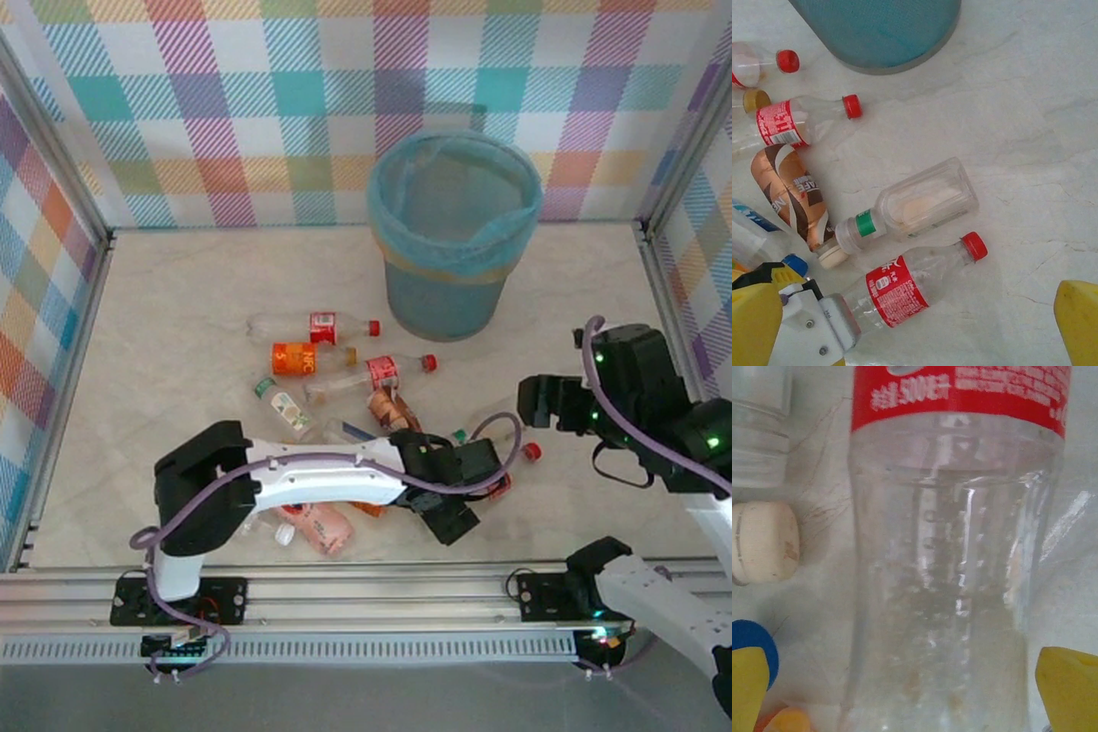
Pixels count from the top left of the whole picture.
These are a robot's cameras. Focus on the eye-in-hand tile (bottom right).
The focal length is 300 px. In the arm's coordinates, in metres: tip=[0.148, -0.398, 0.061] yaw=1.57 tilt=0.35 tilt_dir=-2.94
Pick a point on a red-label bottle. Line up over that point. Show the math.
Red-label bottle: pixel (957, 579)
Going straight down, the gripper lands at: (907, 622)
Gap right in the picture ≈ 0.021 m
Gap up in the picture ≈ 0.020 m
Picture right, in the arm's axes = (cos(yaw), sin(yaw)) = (cos(1.57), sin(1.57)) = (0.001, 1.000)
Picture up, in the arm's axes = (-sin(yaw), cos(yaw)) = (-1.000, 0.001)
Move = gap right × picture right + gap up × picture up = 0.021 × (0.001, 1.000) + 0.020 × (-1.000, 0.001) = (-0.020, 0.021) m
Target = tip + move = (0.148, -0.398) + (-0.020, 0.021) = (0.128, -0.377) m
Distance to move = √((-0.020)² + 0.021²) = 0.029 m
Lined up to begin with (within 0.02 m)? 0.029 ≥ 0.02, so no
